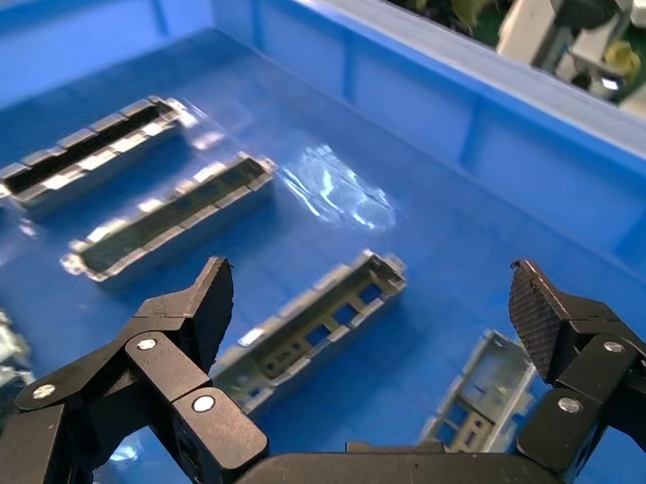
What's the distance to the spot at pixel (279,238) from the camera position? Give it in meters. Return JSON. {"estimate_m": 0.281}
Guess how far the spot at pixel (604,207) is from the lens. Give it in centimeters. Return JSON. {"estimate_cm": 25.4}
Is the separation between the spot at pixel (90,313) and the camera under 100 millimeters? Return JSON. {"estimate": false}
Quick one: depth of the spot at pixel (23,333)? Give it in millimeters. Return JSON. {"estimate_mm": 242}
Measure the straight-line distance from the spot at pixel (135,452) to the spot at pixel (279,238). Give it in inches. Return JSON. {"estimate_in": 5.4}
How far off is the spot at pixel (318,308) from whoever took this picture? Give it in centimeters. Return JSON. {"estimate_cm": 23.5}
